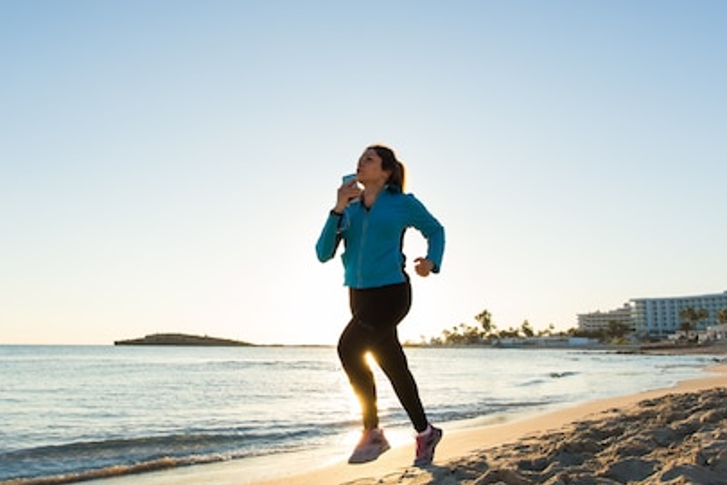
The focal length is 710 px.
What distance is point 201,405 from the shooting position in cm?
1494

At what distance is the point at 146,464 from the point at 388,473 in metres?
2.95

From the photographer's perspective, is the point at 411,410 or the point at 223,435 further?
the point at 223,435

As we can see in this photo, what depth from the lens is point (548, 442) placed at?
531 cm

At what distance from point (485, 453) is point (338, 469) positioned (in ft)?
4.22

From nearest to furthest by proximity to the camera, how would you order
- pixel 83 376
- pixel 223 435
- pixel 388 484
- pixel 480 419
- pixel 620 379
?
pixel 388 484 → pixel 223 435 → pixel 480 419 → pixel 620 379 → pixel 83 376

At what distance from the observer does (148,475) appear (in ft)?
20.9

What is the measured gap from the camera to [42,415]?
12.5 meters

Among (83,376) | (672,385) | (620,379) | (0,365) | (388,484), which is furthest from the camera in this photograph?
(0,365)

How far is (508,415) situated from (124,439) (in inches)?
242

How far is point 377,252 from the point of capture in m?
4.42

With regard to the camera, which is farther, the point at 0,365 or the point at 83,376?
the point at 0,365

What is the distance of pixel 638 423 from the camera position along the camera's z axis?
5.89 metres

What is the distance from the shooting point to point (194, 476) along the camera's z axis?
6080 mm

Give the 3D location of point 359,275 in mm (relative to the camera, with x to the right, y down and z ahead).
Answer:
(-26, 213, 4435)

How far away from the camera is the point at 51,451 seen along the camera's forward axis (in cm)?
773

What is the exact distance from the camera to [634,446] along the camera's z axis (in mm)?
4409

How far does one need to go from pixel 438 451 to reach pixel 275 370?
112 ft

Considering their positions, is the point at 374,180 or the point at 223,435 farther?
the point at 223,435

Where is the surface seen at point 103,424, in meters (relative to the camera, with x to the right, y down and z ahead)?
(-4.17, 2.93, 10.98)

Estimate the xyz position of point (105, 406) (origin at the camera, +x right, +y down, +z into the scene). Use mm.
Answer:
(-5516, 3512, 14633)

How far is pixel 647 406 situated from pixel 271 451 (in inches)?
166

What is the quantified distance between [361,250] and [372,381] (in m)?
0.93
